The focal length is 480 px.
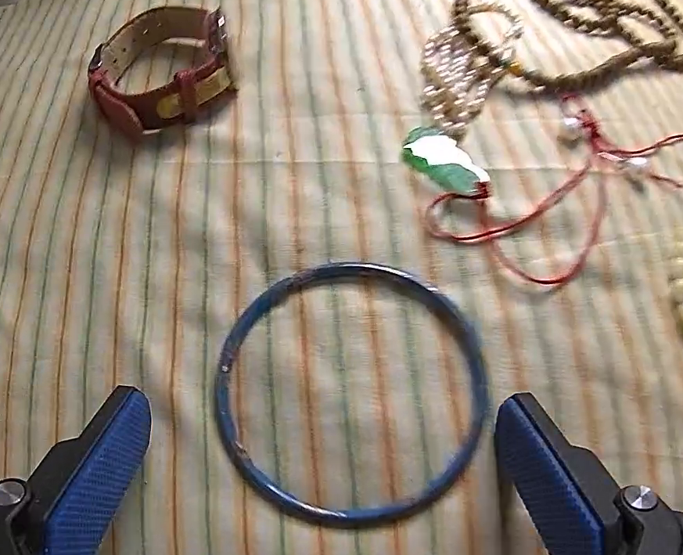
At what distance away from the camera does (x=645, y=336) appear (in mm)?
123

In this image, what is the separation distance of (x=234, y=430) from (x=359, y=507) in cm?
3.7

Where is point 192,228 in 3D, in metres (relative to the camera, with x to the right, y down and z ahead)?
(-0.044, -0.015, 0.138)

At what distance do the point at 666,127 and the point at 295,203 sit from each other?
0.500 ft

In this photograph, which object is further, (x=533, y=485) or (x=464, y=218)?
(x=464, y=218)

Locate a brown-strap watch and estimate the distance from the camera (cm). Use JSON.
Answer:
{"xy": [159, 71], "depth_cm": 17.0}

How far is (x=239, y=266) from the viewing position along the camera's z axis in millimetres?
134

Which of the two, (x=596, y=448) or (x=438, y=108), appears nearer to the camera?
(x=596, y=448)

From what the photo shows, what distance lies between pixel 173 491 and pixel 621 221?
156 millimetres

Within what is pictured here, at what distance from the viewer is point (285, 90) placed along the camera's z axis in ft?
0.53

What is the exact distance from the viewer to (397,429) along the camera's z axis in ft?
0.38

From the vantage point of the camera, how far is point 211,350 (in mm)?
125

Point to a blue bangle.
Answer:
(351, 271)

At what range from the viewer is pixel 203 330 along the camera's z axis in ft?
0.42

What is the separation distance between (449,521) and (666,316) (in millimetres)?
90

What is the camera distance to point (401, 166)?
14.7 cm

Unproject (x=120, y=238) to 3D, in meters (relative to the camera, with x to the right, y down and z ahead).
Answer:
(-0.068, -0.012, 0.137)

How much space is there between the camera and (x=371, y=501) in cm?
10.9

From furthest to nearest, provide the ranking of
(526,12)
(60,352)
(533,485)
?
(526,12) > (60,352) > (533,485)
